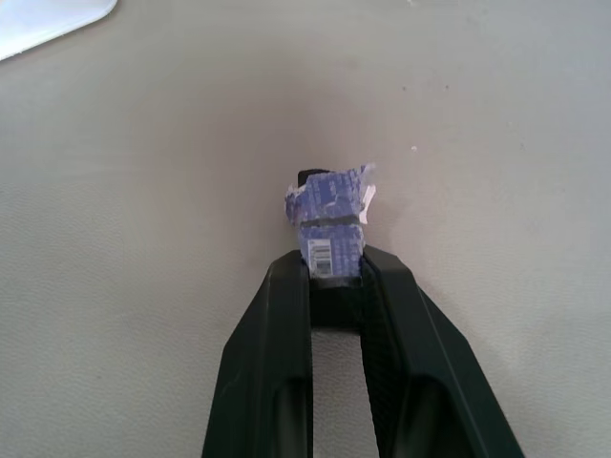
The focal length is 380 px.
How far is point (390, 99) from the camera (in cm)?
13.2
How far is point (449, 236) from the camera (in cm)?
10.8
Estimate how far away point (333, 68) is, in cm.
13.8
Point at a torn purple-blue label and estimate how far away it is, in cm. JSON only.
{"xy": [327, 209], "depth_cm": 9.3}
